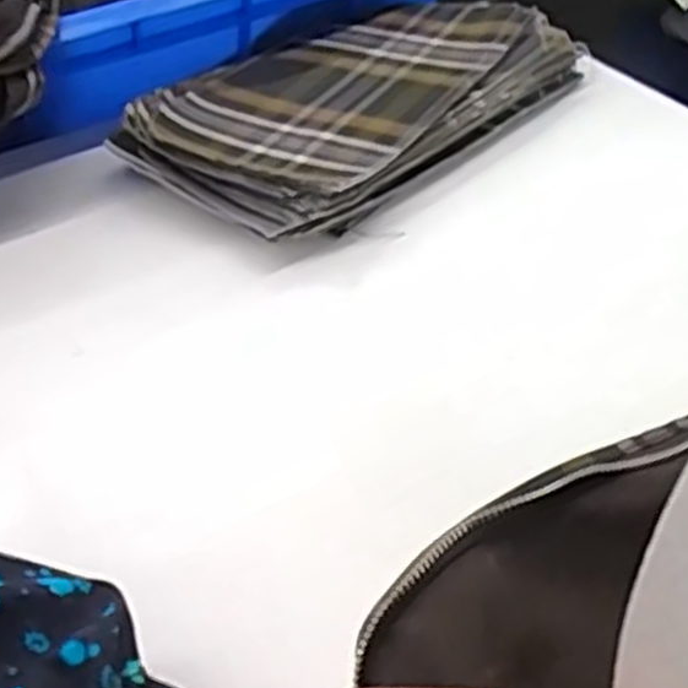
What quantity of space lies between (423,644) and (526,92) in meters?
0.40

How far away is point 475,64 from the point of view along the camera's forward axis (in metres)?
0.61

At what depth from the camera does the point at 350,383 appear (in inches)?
19.95

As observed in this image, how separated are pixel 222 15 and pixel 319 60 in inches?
2.91

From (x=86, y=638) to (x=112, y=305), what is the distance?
243 mm

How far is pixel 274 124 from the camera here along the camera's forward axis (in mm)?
570

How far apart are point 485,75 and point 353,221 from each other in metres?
0.15

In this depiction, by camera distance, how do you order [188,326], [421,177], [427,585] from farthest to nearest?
[421,177], [188,326], [427,585]

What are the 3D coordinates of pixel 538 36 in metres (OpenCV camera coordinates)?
(0.131, -0.207, 0.622)

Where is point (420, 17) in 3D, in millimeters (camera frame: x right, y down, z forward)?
(55, -235, 672)

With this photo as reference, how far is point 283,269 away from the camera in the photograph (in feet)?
1.66

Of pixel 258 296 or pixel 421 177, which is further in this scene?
pixel 421 177

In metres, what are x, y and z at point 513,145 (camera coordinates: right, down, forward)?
(0.108, -0.127, 0.594)

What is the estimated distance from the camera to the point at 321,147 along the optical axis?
549mm

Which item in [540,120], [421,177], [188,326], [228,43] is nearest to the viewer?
[188,326]

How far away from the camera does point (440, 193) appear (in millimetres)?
556

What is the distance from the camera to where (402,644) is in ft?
0.97

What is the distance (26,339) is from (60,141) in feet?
0.66

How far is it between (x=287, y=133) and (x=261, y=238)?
3.55 inches

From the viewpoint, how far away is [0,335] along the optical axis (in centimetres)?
48.1

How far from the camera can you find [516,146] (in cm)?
59.5

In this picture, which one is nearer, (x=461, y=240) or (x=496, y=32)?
(x=461, y=240)

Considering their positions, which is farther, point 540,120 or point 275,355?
point 540,120
